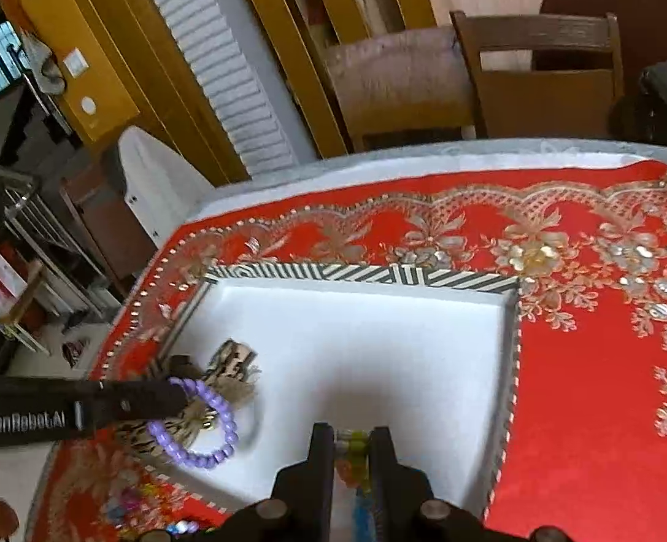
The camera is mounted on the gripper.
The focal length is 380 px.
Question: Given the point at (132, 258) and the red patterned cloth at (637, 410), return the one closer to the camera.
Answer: the red patterned cloth at (637, 410)

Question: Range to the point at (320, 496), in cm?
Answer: 8.5 centimeters

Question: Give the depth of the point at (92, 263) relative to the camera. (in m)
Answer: 2.071 meters

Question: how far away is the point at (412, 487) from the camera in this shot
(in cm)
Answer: 8.5 centimeters

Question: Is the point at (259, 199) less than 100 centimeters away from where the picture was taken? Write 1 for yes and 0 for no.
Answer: 1

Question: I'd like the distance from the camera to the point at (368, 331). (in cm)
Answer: 32.3 centimeters

